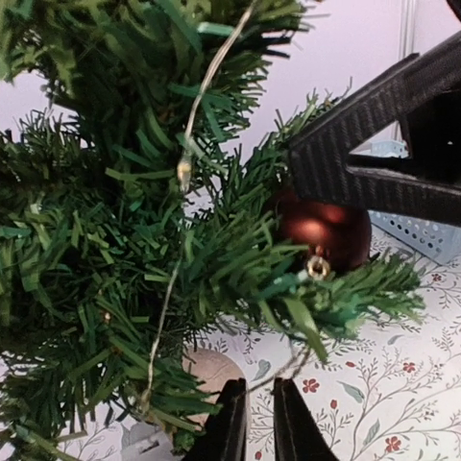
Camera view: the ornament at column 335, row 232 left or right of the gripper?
right
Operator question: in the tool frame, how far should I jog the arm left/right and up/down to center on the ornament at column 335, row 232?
25 millimeters to the right, then 40 millimeters up
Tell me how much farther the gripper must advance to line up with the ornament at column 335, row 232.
32 millimeters
